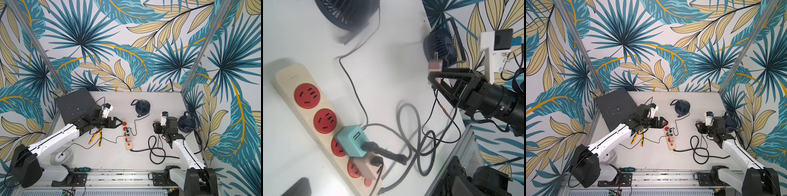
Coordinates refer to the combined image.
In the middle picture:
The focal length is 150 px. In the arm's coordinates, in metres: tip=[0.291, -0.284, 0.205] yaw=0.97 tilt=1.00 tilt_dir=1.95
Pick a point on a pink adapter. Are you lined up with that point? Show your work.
Pink adapter: at (369, 166)
Where the gripper would land, going straight down: (300, 162)
Error right in the picture ≈ 0.074 m
Error up in the picture ≈ -0.005 m
Picture right, in the arm's axes = (cos(yaw), sin(yaw)) = (cos(0.97), sin(0.97)) = (0.565, 0.825)
Picture up, in the arm's axes = (-sin(yaw), cos(yaw)) = (-0.825, 0.565)
Move = error right * picture right + error up * picture up = 0.074 * (0.565, 0.825) + (-0.005) * (-0.825, 0.565) = (0.046, 0.058) m
Target = tip + move = (0.291, -0.284) + (0.046, 0.058) = (0.337, -0.226) m
Distance to move = sqrt(0.046^2 + 0.058^2) = 0.074 m
Lined up (within 0.02 m)? 0.074 >= 0.02, so no
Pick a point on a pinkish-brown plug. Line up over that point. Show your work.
Pinkish-brown plug: at (435, 67)
Where the gripper would land, going straight down: (300, 162)
Error right in the picture ≈ 0.199 m
Error up in the picture ≈ 0.166 m
Picture right, in the arm's axes = (cos(yaw), sin(yaw)) = (cos(0.97), sin(0.97)) = (0.565, 0.825)
Picture up, in the arm's axes = (-sin(yaw), cos(yaw)) = (-0.825, 0.565)
Move = error right * picture right + error up * picture up = 0.199 * (0.565, 0.825) + 0.166 * (-0.825, 0.565) = (-0.025, 0.258) m
Target = tip + move = (0.291, -0.284) + (-0.025, 0.258) = (0.266, -0.026) m
Distance to move = sqrt((-0.025)^2 + 0.258^2) = 0.259 m
Lined up before moving (within 0.02 m)? 0.259 >= 0.02, so no
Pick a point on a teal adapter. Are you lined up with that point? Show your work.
Teal adapter: at (352, 142)
Where the gripper would land, going straight down: (300, 162)
Error right in the picture ≈ 0.044 m
Error up in the picture ≈ 0.026 m
Picture right, in the arm's axes = (cos(yaw), sin(yaw)) = (cos(0.97), sin(0.97)) = (0.565, 0.825)
Picture up, in the arm's axes = (-sin(yaw), cos(yaw)) = (-0.825, 0.565)
Move = error right * picture right + error up * picture up = 0.044 * (0.565, 0.825) + 0.026 * (-0.825, 0.565) = (0.003, 0.051) m
Target = tip + move = (0.291, -0.284) + (0.003, 0.051) = (0.294, -0.233) m
Distance to move = sqrt(0.003^2 + 0.051^2) = 0.051 m
Lined up (within 0.02 m)? 0.051 >= 0.02, so no
